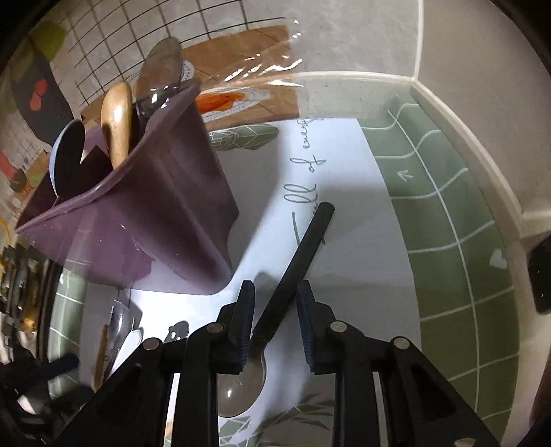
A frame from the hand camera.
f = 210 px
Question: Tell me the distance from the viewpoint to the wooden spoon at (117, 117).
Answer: roughly 8.2 cm

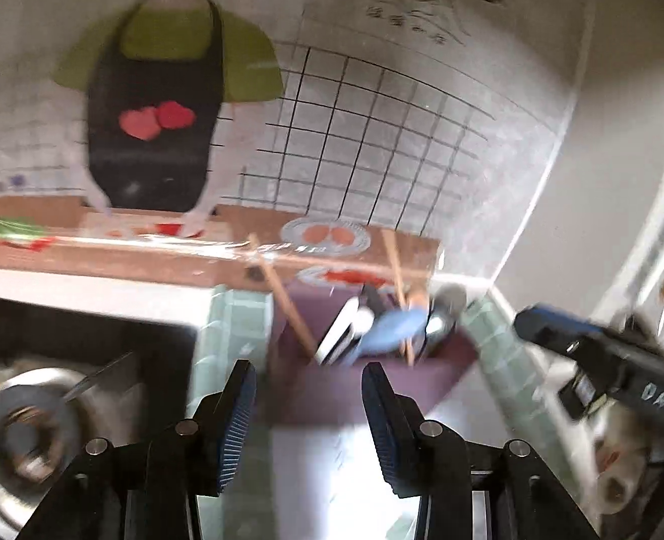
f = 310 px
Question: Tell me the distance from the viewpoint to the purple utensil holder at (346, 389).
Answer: roughly 23.8 cm

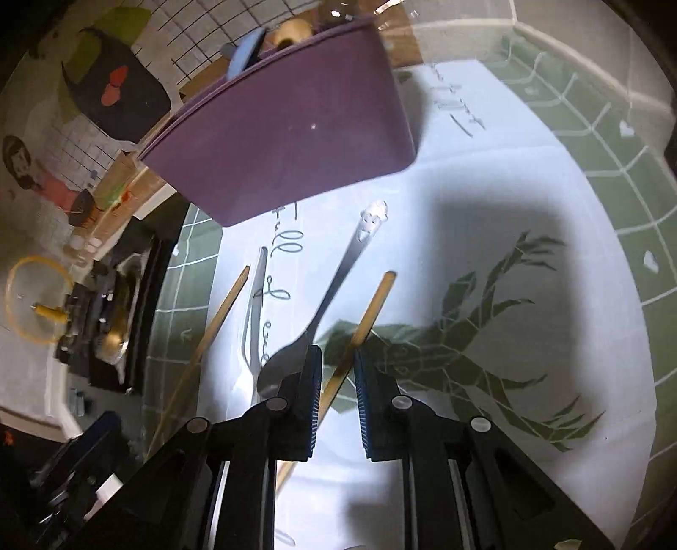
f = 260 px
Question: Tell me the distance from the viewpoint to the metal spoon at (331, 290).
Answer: roughly 15.3 cm

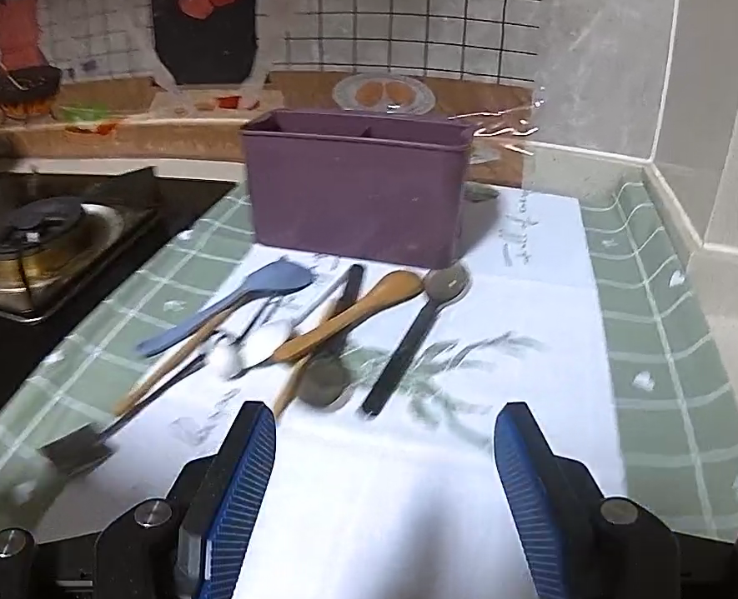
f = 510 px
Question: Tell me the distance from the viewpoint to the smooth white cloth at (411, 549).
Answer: roughly 22.5 cm

